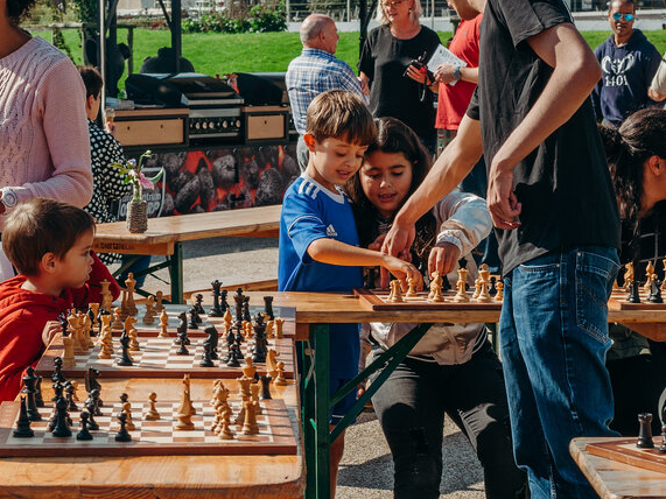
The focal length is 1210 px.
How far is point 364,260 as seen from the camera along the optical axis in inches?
151

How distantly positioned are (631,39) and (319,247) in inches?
247

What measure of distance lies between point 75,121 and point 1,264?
0.51 meters

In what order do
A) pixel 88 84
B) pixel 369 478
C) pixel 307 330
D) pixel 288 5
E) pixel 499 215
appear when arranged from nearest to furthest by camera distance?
pixel 499 215, pixel 307 330, pixel 369 478, pixel 88 84, pixel 288 5

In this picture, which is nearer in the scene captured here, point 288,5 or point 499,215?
point 499,215

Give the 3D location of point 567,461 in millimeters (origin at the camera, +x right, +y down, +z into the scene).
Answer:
(596, 538, 3076)

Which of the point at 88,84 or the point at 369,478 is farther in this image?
the point at 88,84

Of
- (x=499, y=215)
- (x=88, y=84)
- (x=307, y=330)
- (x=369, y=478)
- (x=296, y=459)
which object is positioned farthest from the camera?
(x=88, y=84)

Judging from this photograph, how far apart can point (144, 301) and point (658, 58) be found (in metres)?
6.62

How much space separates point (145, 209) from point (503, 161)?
3.22 m

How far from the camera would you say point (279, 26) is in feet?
143

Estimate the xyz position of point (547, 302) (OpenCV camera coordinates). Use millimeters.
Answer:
(539, 133, 3025)

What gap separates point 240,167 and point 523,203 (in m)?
9.65

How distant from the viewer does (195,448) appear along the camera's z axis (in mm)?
2294

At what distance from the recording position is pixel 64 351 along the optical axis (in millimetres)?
3074

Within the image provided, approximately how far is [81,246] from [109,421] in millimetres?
1055

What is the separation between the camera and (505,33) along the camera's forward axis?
3.07 meters

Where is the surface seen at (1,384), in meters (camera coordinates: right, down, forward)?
(-0.88, 0.36, 3.25)

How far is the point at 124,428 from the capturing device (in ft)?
7.73

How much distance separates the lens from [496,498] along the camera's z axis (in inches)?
150

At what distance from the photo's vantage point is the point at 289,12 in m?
48.7

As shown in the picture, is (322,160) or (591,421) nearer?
(591,421)

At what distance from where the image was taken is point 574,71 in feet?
9.29
